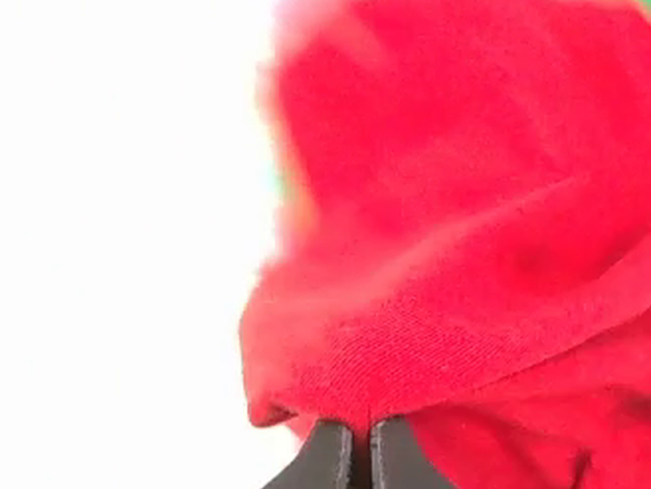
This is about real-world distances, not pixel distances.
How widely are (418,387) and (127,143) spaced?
1.045 ft

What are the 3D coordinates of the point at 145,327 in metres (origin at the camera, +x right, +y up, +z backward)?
(-0.091, -0.043, -0.399)

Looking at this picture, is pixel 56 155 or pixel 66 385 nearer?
pixel 66 385

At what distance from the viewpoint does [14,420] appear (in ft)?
1.258

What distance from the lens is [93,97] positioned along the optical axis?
0.445 meters

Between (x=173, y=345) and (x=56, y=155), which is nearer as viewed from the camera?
(x=173, y=345)

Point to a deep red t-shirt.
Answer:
(529, 244)

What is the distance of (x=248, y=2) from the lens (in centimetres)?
43.8

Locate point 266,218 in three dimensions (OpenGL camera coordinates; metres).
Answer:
(-0.031, 0.013, -0.419)

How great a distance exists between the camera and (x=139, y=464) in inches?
14.79

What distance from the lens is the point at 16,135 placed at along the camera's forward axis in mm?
437

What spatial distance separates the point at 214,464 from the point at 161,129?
18.4 centimetres

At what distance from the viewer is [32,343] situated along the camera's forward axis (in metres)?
0.397

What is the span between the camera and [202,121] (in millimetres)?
439

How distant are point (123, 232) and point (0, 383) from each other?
97mm

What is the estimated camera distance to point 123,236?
41.6cm

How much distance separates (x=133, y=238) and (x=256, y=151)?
81mm
